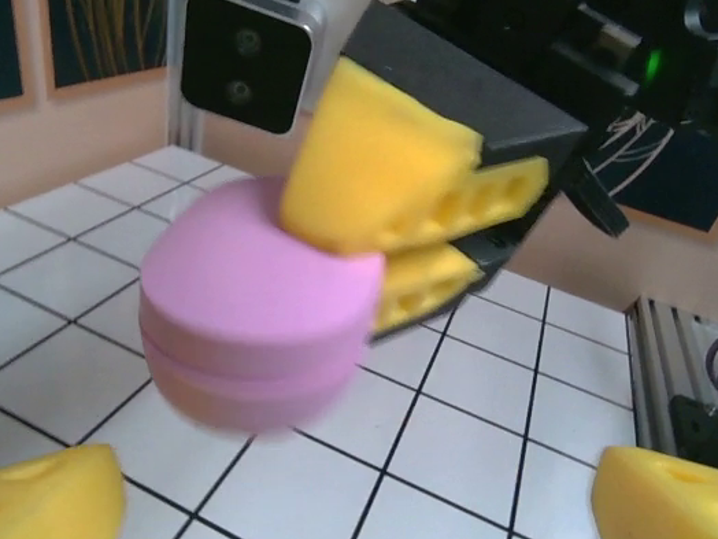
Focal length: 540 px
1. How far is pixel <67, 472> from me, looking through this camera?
7.8 cm, roughly.
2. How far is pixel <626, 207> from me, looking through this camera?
70.6 cm, roughly.
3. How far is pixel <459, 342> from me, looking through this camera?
57.0 cm, roughly.
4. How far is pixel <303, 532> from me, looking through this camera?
35.4 cm, roughly.
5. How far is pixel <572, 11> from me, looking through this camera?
13.3 cm, roughly.
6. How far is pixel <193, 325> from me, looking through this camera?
7.7 cm, roughly.
